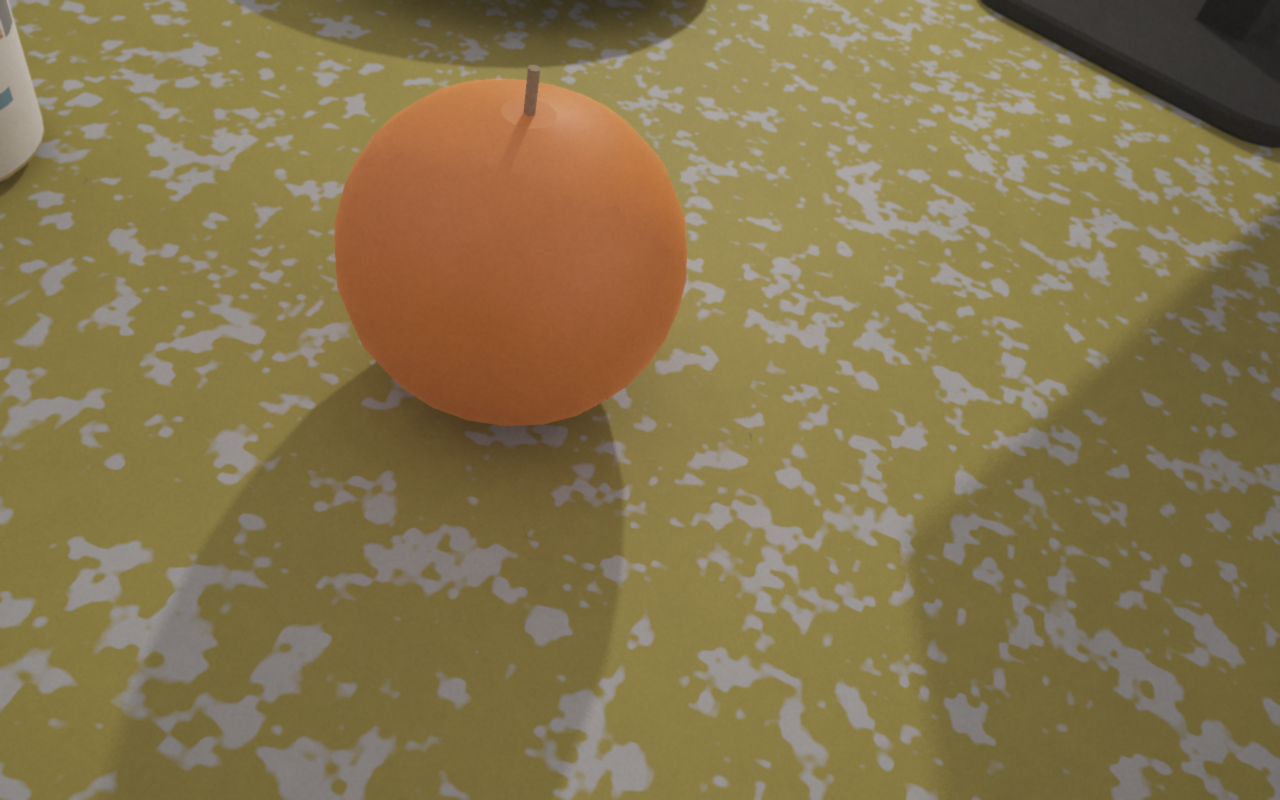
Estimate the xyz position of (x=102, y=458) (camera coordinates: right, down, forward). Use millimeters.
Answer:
(-118, 13, 219)

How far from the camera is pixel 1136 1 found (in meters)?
0.50

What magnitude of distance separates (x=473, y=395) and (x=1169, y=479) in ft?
0.64

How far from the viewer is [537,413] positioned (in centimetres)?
21.9

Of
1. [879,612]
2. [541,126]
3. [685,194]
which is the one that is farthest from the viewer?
[685,194]

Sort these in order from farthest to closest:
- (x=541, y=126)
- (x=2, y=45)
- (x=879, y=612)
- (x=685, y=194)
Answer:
(x=685, y=194) > (x=2, y=45) > (x=879, y=612) > (x=541, y=126)

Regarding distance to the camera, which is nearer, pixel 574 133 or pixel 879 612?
pixel 574 133

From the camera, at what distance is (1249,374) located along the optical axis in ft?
1.03

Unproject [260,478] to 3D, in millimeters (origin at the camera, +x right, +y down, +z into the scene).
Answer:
(-85, 18, 223)

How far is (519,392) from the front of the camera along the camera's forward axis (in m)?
0.21

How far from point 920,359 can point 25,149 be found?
259mm

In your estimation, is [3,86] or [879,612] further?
[3,86]

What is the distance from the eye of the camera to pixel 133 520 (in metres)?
0.21

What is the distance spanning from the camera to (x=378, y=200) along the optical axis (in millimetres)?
201

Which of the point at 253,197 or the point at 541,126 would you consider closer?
the point at 541,126

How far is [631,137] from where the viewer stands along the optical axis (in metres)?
0.22

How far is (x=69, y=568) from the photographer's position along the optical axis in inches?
7.86

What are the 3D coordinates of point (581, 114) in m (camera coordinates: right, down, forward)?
(-0.012, -0.061, 0.212)

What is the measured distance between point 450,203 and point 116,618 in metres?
0.10

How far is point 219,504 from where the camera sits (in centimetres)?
21.6

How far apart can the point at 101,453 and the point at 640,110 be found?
0.718ft
